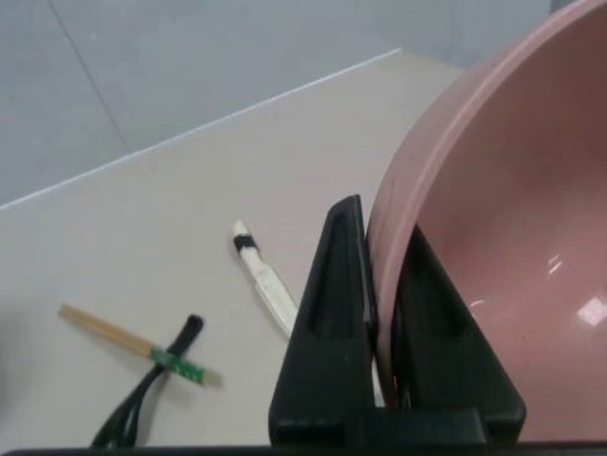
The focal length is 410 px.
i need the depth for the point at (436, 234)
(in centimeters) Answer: 13.2 cm
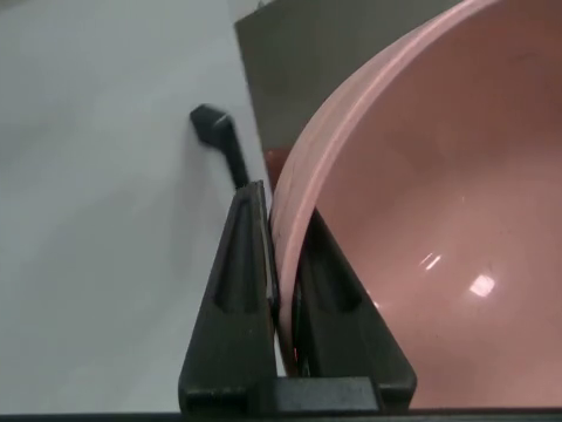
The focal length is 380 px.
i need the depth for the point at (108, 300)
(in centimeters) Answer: 19.9 cm
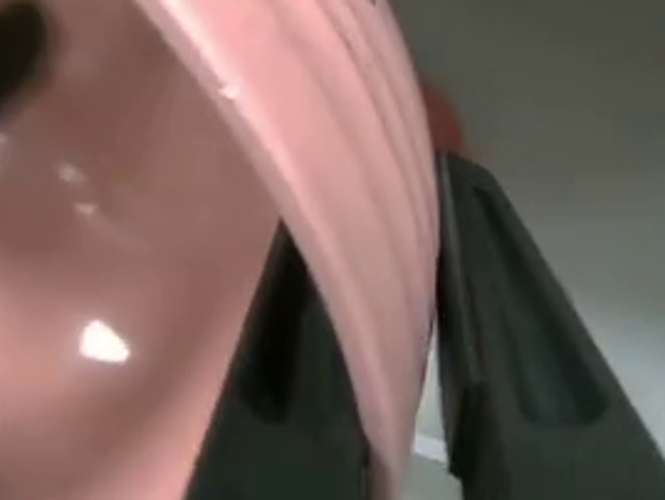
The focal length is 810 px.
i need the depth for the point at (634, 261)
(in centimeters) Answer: 38.2 cm
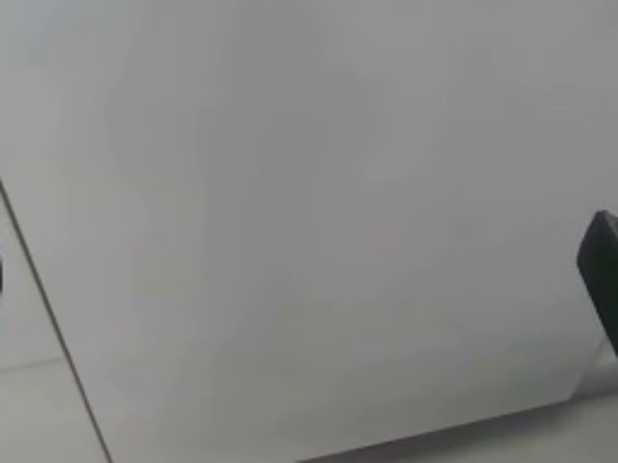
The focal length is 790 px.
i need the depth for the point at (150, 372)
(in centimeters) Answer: 49.2 cm
